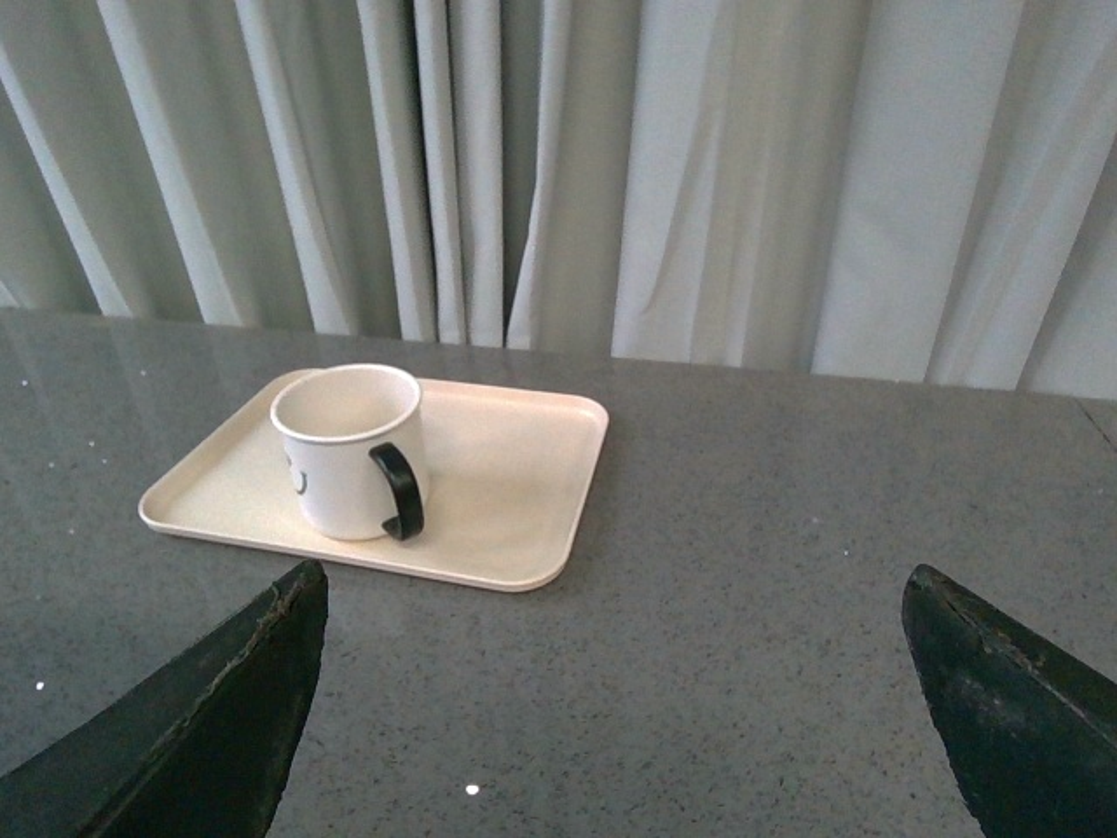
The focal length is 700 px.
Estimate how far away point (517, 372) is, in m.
0.678
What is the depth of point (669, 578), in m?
0.433
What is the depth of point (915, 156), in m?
0.516
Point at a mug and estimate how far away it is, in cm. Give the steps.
Location: (346, 419)
Opposite edges: (343, 366), (357, 539)
Size in the image = sqrt((357 - 343)^2 + (539 - 366)^2) = 174 px
Physical size: about 12.0 cm
Distance = focal length * physical size / size in the image = 700 * 12.0 / 174 = 48.3 cm
